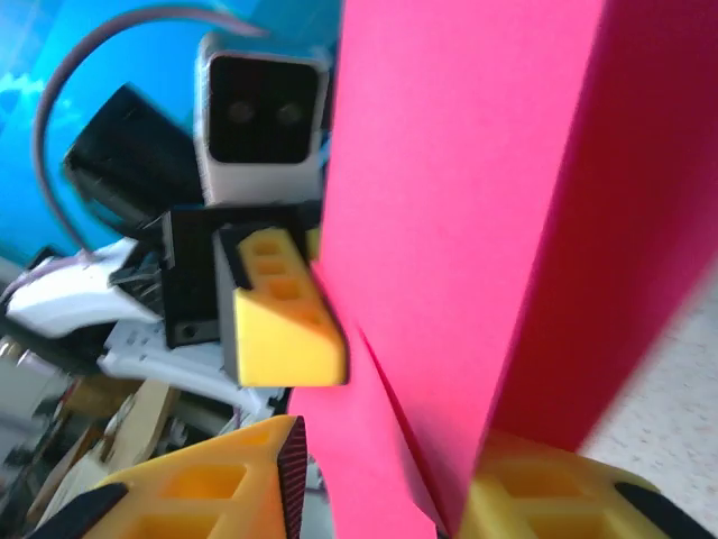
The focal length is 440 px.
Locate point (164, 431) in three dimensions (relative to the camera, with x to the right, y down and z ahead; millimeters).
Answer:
(-709, 569, 1575)

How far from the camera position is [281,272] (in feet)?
0.489

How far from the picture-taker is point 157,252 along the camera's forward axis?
11.02 inches

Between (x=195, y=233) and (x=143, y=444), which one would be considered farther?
(x=143, y=444)

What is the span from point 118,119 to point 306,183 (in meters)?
0.106

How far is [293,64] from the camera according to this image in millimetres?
157

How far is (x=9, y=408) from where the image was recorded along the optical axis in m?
2.651

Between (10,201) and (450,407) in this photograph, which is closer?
(450,407)

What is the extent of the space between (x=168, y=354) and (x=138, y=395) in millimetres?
1815

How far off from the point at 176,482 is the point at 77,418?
292.7cm

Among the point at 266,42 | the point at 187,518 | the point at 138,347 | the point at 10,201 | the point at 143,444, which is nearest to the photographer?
the point at 187,518

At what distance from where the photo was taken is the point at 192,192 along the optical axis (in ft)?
0.790

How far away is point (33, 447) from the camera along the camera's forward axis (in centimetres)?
256.4

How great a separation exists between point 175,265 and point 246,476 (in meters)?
0.131

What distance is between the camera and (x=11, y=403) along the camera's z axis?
2.656 meters

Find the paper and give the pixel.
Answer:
[471,168]

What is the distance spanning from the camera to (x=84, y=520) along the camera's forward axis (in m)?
0.055

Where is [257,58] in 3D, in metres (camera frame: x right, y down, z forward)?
(-0.036, -0.075, 0.152)
